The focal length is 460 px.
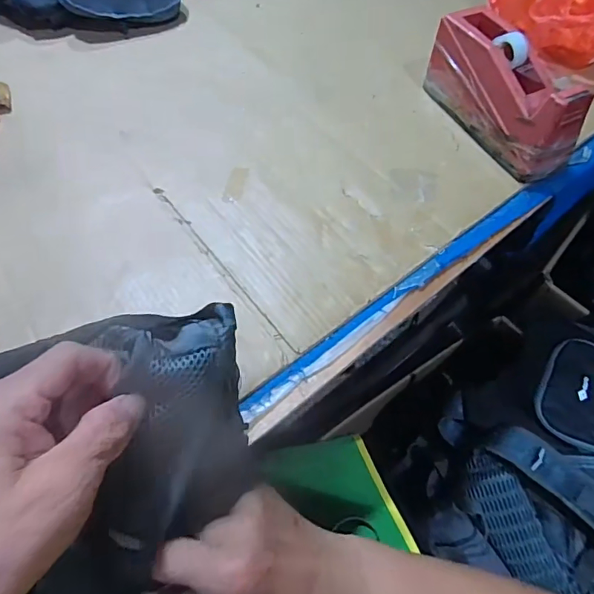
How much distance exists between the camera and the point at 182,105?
591 millimetres

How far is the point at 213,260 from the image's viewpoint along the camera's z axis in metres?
0.463

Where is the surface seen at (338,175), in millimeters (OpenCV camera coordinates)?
(48, -141, 514)

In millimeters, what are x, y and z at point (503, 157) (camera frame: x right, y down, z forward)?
(242, -164, 513)

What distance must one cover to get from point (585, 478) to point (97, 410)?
2.261 ft

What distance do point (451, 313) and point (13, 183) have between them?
3.300 feet

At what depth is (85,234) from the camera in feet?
1.574

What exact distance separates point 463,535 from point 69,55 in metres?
0.885

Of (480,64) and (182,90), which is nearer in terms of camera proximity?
(480,64)

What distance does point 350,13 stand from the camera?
66.3cm

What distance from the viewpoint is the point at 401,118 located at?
56.5cm

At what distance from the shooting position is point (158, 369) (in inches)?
9.38

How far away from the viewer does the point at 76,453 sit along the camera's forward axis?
205 millimetres

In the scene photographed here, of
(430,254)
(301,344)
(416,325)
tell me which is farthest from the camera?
(416,325)

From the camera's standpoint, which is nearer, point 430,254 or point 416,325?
point 430,254

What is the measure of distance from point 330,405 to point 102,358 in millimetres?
987

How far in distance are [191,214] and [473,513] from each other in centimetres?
57.9

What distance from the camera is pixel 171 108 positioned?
585mm

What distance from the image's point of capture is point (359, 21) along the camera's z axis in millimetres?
656

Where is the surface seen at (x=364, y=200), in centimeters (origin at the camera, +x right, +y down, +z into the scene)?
(7.5, -10.9, 49.9)

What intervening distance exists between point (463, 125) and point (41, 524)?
1.850ft

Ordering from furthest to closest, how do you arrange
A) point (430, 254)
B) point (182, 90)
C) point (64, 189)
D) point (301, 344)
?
point (182, 90) → point (64, 189) → point (430, 254) → point (301, 344)

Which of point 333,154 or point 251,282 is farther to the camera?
point 333,154
